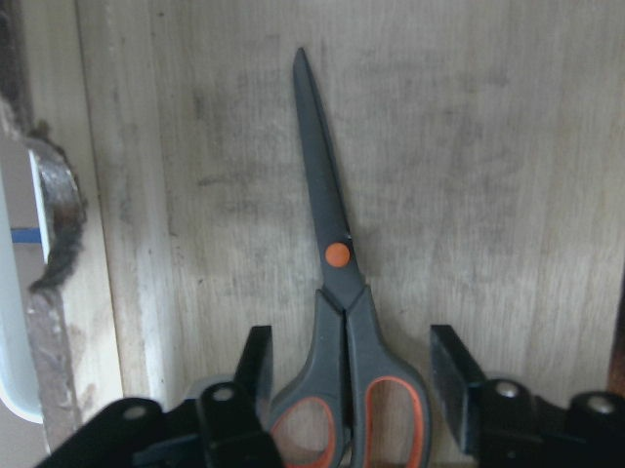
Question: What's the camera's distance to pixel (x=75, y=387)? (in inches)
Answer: 5.1

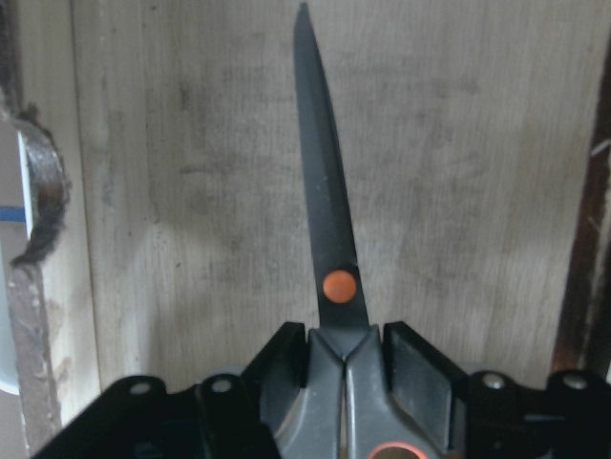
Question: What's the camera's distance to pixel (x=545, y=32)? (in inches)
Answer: 7.1

